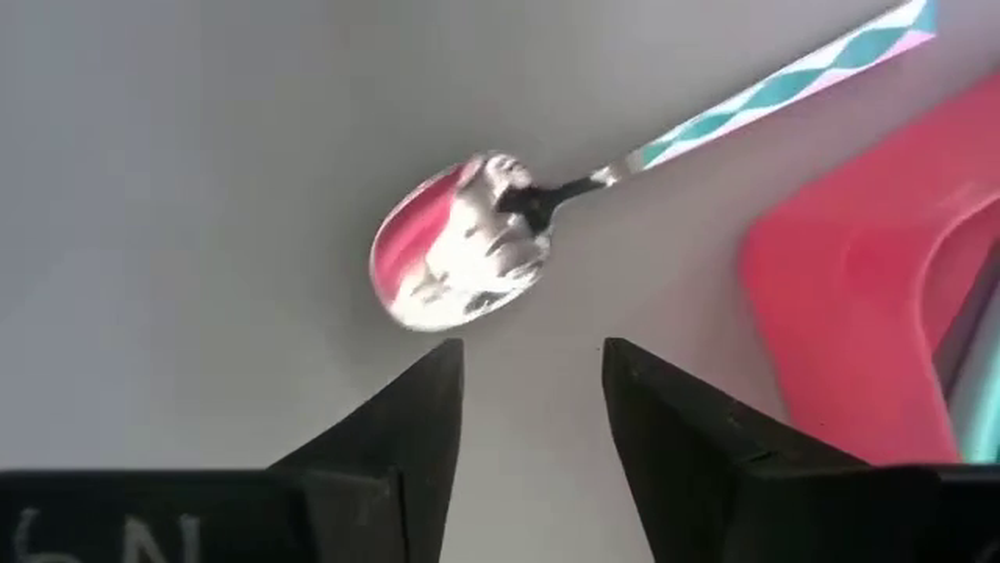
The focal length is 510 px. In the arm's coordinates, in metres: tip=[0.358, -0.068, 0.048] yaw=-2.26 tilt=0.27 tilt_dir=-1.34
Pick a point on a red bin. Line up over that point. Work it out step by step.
Red bin: pixel (860, 313)
Going straight down, the gripper lands at: (503, 311)
Gap right in the picture ≈ 0.088 m
Gap up in the picture ≈ 0.005 m
Picture right, in the arm's axes = (cos(yaw), sin(yaw)) = (cos(-2.26), sin(-2.26)) = (-0.636, -0.772)
Picture up, in the arm's axes = (-sin(yaw), cos(yaw)) = (0.772, -0.636)
Move = gap right × picture right + gap up × picture up = 0.088 × (-0.636, -0.772) + 0.005 × (0.772, -0.636) = (-0.052, -0.071) m
New position = tip + move = (0.358, -0.068) + (-0.052, -0.071) = (0.306, -0.139) m
Length of the move = √((-0.052)² + (-0.071)²) = 0.088 m
Lined up before the move (within 0.02 m)? 0.088 ≥ 0.02, so no
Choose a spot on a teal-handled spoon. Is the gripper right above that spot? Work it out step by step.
Teal-handled spoon: pixel (467, 257)
Going straight down, the gripper lands at: (503, 311)
Gap right in the picture ≈ -0.013 m
Gap up in the picture ≈ 0.019 m
Picture right, in the arm's axes = (cos(yaw), sin(yaw)) = (cos(-2.26), sin(-2.26)) = (-0.636, -0.772)
Picture up, in the arm's axes = (-sin(yaw), cos(yaw)) = (0.772, -0.636)
Move = gap right × picture right + gap up × picture up = -0.013 × (-0.636, -0.772) + 0.019 × (0.772, -0.636) = (0.023, -0.002) m
New position = tip + move = (0.358, -0.068) + (0.023, -0.002) = (0.381, -0.070) m
Length of the move = √(0.023² + (-0.002)²) = 0.023 m
Lined up (within 0.02 m)? 0.023 ≥ 0.02, so no
